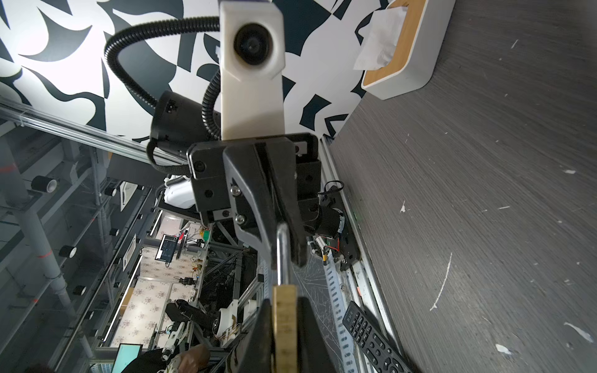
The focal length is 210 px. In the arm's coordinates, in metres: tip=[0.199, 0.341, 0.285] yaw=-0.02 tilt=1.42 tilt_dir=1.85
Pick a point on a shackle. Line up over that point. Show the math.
Shackle: pixel (284, 274)
Spot straight below the gripper: (552, 354)
Gap right in the picture ~ 0.024 m, ignoring height (the point only appears left of the landing spot because of the viewpoint)
Gap up in the picture ~ 0.003 m
Picture right, in the arm's axes = (cos(yaw), sin(yaw)) = (cos(-0.02), sin(-0.02)) = (1.000, -0.020)
Picture up, in the arm's axes = (-sin(yaw), cos(yaw)) = (0.020, 1.000)
Move = gap right * picture right + gap up * picture up = 0.024 * (1.000, -0.020) + 0.003 * (0.020, 1.000) = (0.024, 0.003) m
New position = tip + move = (0.199, 0.341) + (0.024, 0.003) = (0.223, 0.344) m
Length of the move = sqrt(0.024**2 + 0.003**2) = 0.024 m
Already lined up (within 0.02 m)? 0.024 >= 0.02, so no
